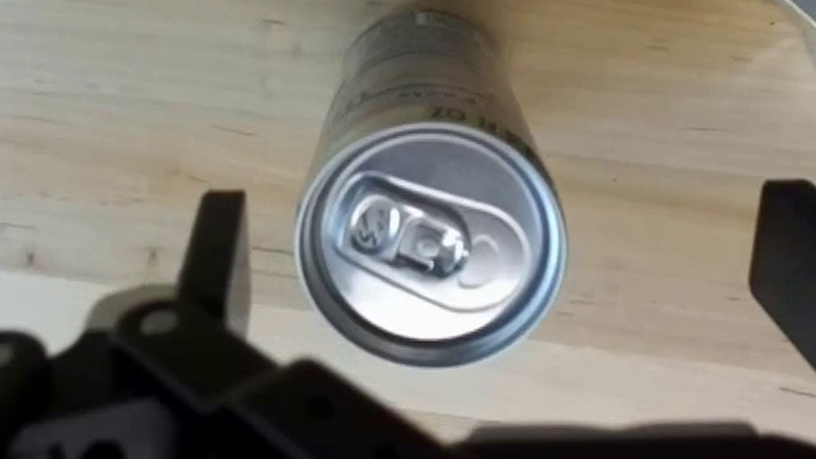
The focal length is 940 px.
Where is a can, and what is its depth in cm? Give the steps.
Location: (432, 232)
Edge pixels: (317, 155), (564, 231)
Span in the image = √((564 − 317)² + (231 − 155)²) = 258 px
Physical span ≈ 5.0 cm
Distance = focal length × physical span ÷ span in the image = 940 × 5.0 ÷ 258 = 18.2 cm
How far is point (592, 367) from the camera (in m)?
0.329
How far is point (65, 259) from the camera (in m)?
0.336
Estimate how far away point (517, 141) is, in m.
0.183
